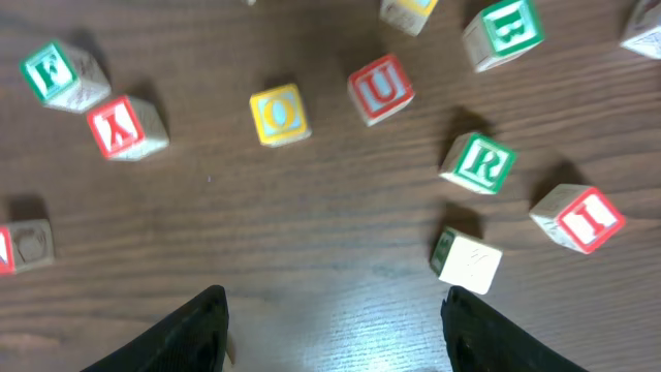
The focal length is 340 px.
With a barrier placed midway between the green-lettered cube at (503, 32) and the yellow-faced cube at (276, 103), which side of it in the image, right or left, would the arm reach to grab the green-lettered cube at (503, 32)?
Answer: Right.
If I drag the green-lettered cube at (503, 32) straight toward the yellow-faced cube at (276, 103), which way does it move in the image, right or left?
Answer: Left.
